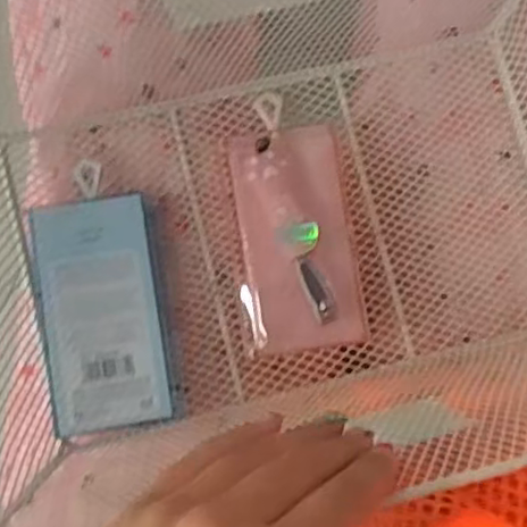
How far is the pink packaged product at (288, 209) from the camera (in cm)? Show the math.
Endpoints: (267, 92), (310, 350)
Actual size: about 14.4 cm
Size in pixels = sqrt((310 - 267)^2 + (350 - 92)^2) = 262 px
Focal length: about 730 px
Distance = focal length * actual size / size in pixels = 730 * 14.4 / 262 = 40.1 cm
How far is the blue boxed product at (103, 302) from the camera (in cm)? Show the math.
Endpoints: (84, 199), (117, 431)
Actual size: about 12.5 cm
Size in pixels = sqrt((117 - 84)^2 + (431 - 199)^2) = 234 px
Distance = focal length * actual size / size in pixels = 730 * 12.5 / 234 = 39.0 cm
